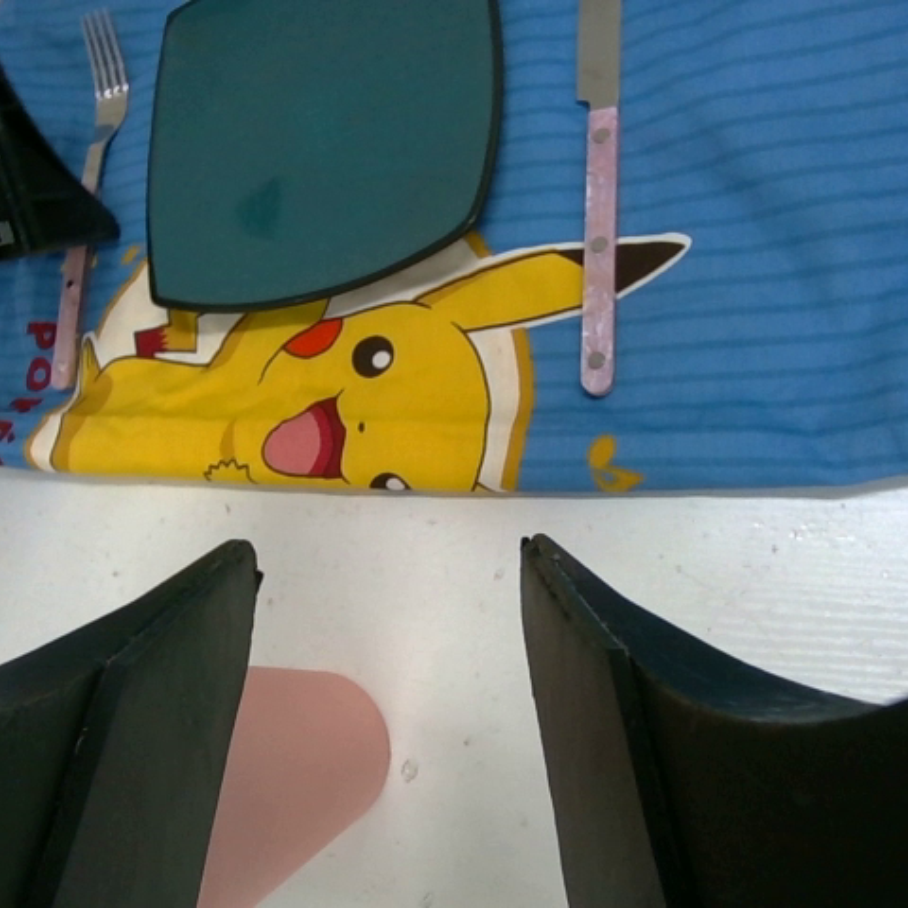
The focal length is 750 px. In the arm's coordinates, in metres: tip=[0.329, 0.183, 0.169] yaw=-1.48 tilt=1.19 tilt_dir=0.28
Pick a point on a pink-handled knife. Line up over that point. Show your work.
Pink-handled knife: at (600, 27)
Spot straight below the gripper: (565, 606)
Error right in the picture ≈ 0.036 m
Error up in the picture ≈ 0.228 m
Picture right, in the arm's axes = (cos(yaw), sin(yaw)) = (cos(-1.48), sin(-1.48)) = (0.091, -0.996)
Picture up, in the arm's axes = (-sin(yaw), cos(yaw)) = (0.996, 0.091)
Move = error right × picture right + error up × picture up = 0.036 × (0.091, -0.996) + 0.228 × (0.996, 0.091) = (0.230, -0.015) m
Goal = tip + move = (0.329, 0.183) + (0.230, -0.015) = (0.559, 0.168) m
Distance to move = √(0.230² + (-0.015)²) = 0.230 m
Lined up before the move (within 0.02 m)? 0.230 ≥ 0.02, so no
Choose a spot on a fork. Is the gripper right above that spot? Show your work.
Fork: at (112, 86)
Spot straight below the gripper: (565, 606)
Error right in the picture ≈ -0.226 m
Error up in the picture ≈ 0.294 m
Picture right, in the arm's axes = (cos(yaw), sin(yaw)) = (cos(-1.48), sin(-1.48)) = (0.091, -0.996)
Picture up, in the arm's axes = (-sin(yaw), cos(yaw)) = (0.996, 0.091)
Move = error right × picture right + error up × picture up = -0.226 × (0.091, -0.996) + 0.294 × (0.996, 0.091) = (0.272, 0.252) m
Goal = tip + move = (0.329, 0.183) + (0.272, 0.252) = (0.601, 0.435) m
Distance to move = √(0.272² + 0.252²) = 0.371 m
Lined up (within 0.02 m)? 0.371 ≥ 0.02, so no
